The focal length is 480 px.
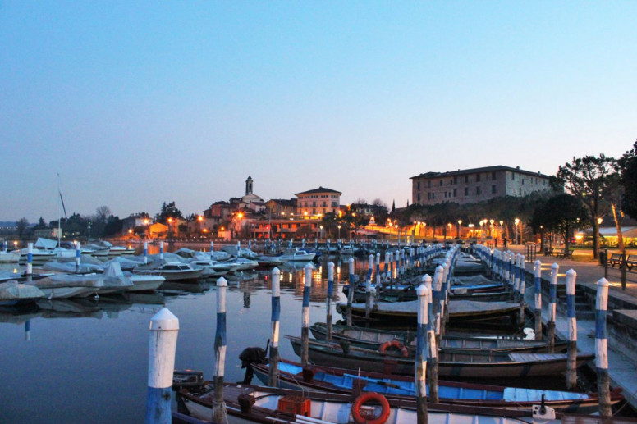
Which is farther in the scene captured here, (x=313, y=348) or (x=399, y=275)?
(x=399, y=275)

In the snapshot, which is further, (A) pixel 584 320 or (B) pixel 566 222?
(B) pixel 566 222

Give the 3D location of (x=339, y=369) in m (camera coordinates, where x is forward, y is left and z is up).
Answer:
(12.77, -0.55, -4.15)

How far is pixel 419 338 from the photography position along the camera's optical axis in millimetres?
9812

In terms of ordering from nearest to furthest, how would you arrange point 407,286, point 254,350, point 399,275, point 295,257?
point 254,350 < point 407,286 < point 399,275 < point 295,257

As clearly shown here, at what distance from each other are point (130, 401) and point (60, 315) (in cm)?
1627

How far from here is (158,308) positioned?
30031 millimetres

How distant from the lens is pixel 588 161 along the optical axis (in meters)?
41.5

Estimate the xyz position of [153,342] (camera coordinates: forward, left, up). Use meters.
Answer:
(4.55, 1.54, -1.22)

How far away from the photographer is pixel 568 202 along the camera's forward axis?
49.2 meters

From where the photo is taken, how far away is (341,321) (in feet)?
87.4

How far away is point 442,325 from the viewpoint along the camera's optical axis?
19.9 metres

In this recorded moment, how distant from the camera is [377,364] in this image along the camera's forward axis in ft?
49.7

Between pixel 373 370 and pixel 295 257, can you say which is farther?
pixel 295 257

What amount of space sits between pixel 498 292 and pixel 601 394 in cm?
2048

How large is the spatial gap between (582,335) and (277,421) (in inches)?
535

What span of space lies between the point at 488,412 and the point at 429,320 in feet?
14.0

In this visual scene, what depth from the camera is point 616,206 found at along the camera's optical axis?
41.0 metres

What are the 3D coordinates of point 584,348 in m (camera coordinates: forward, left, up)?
(15.84, -8.67, -4.48)

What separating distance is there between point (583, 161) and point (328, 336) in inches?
1333

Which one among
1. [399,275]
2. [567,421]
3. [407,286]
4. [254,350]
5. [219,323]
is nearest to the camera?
[567,421]

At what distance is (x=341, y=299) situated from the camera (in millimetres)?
36750

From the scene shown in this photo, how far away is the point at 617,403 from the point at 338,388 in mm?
6209
